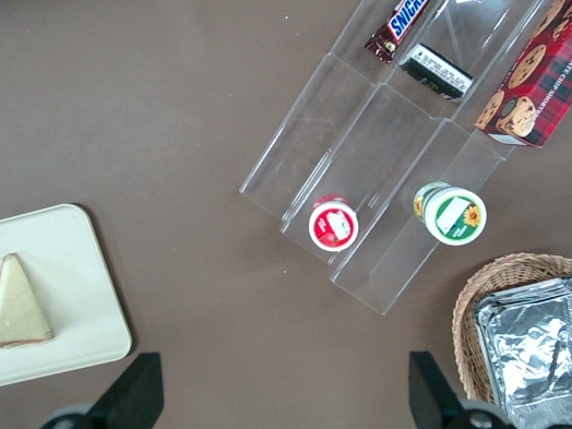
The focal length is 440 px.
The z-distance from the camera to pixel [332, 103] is 0.58 m.
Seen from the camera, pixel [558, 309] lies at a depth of 0.54 m.
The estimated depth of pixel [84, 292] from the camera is 0.66 m.
